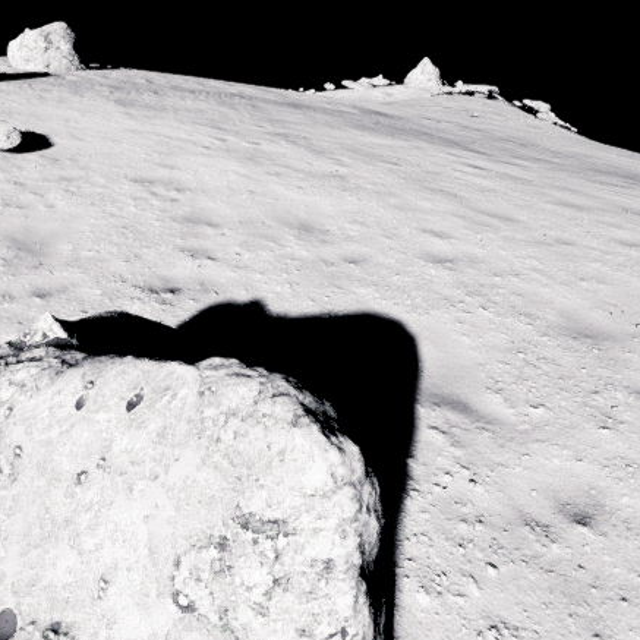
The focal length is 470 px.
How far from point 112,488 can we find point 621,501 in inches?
157

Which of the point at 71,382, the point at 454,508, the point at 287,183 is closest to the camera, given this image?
the point at 71,382

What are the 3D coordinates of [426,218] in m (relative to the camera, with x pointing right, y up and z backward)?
(1.95, 1.90, -8.84)

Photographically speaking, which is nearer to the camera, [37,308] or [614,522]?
[614,522]

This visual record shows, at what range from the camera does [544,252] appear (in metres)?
8.12

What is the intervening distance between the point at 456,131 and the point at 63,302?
17.9m

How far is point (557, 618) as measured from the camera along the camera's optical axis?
3.23m

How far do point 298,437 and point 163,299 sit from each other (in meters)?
4.42

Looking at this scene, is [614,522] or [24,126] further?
[24,126]

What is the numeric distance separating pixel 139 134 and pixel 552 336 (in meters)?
10.9

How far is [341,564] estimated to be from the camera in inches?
63.6

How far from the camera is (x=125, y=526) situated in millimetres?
1677

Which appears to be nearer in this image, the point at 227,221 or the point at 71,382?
the point at 71,382

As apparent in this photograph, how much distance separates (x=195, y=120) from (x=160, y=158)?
178 inches

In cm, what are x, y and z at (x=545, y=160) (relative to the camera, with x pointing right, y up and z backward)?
(744, 537, -1613)

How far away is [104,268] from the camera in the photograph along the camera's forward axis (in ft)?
19.7

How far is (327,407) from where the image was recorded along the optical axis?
6.08 feet

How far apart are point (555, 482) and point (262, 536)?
10.9 feet

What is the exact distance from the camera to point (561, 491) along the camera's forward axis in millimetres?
4034

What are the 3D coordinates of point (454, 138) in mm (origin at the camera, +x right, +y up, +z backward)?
(4863, 6684, -17365)

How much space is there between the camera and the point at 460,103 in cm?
3301

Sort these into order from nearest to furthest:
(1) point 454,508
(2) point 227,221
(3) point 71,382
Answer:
(3) point 71,382, (1) point 454,508, (2) point 227,221

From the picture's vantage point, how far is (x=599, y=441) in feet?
14.9
